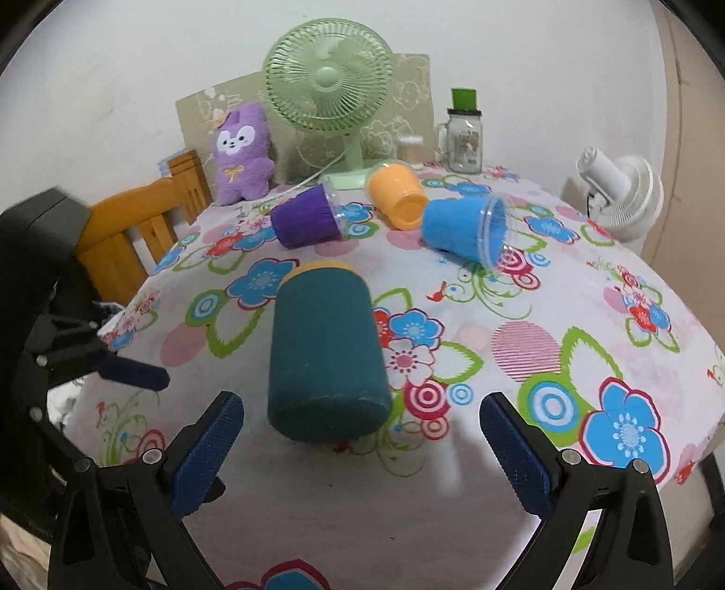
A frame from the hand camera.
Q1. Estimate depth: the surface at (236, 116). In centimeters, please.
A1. 50.1

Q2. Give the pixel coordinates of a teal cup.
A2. (327, 355)

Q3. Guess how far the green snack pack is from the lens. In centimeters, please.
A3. not in view

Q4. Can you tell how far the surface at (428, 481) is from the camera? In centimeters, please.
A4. 12.5

